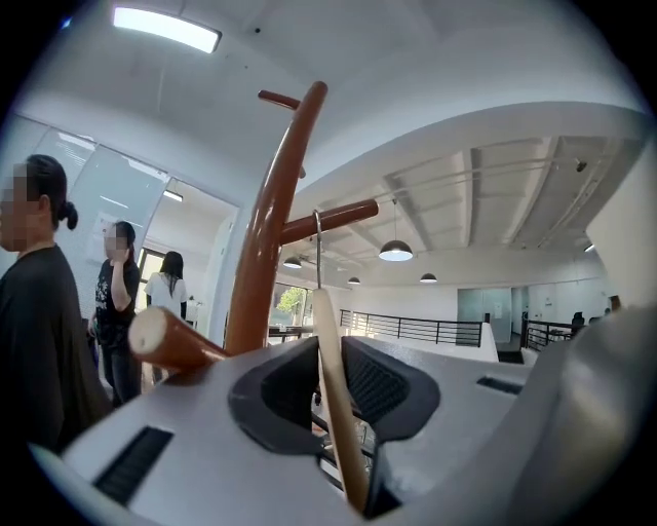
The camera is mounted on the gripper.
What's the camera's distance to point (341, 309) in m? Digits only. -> 7.66
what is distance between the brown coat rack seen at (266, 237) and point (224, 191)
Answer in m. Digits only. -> 2.22
